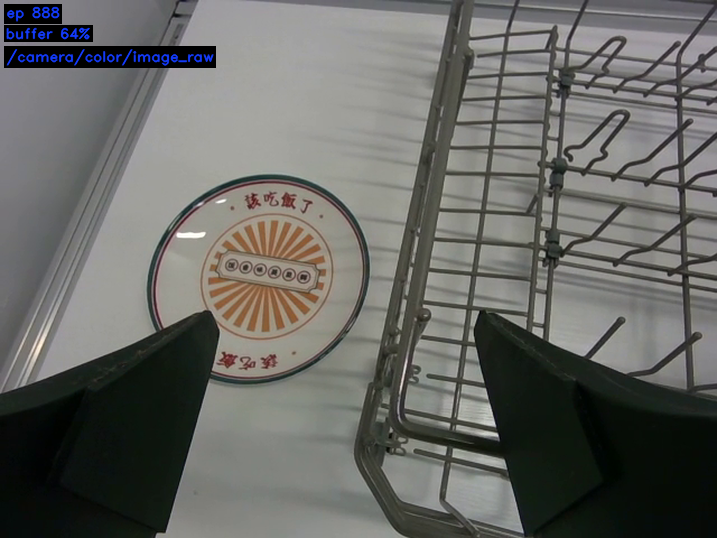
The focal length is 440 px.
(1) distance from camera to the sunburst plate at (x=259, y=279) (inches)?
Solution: around 15.7 inches
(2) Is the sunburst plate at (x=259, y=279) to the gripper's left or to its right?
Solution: left
